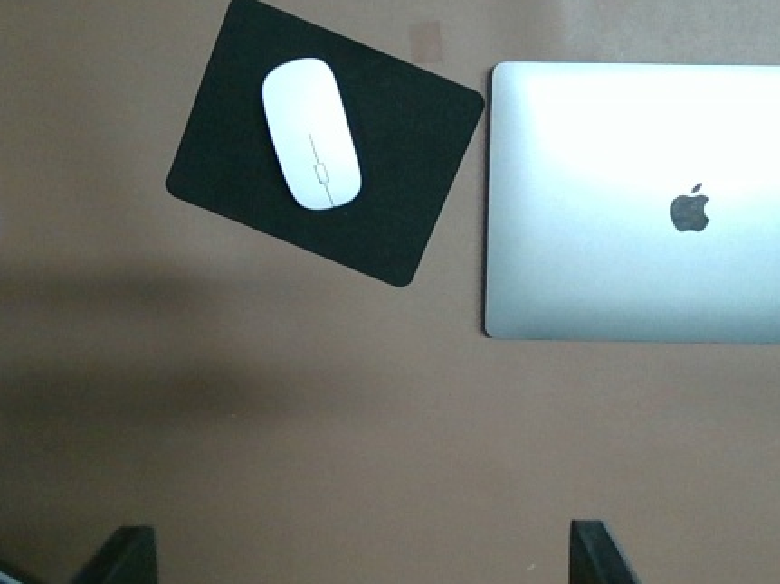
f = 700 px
fingertip centering move for the silver-grey laptop:
0.21m to the right, 0.08m up
the silver-grey laptop along-axis offset from fingertips:
0.38m
